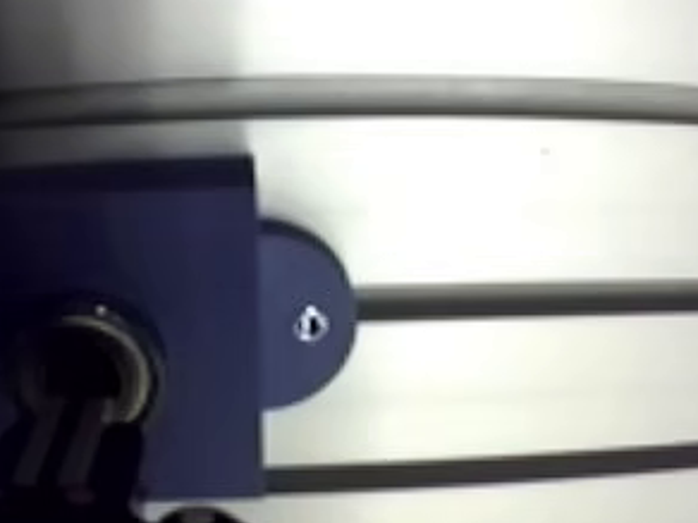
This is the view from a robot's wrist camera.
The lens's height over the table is 19.7 centimetres.
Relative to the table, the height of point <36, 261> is 2.5 centimetres.
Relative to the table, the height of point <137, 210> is 2.5 centimetres.
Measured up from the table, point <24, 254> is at 2.5 centimetres.
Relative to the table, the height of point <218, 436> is 2.6 centimetres.
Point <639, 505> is 0.0 centimetres above the table.
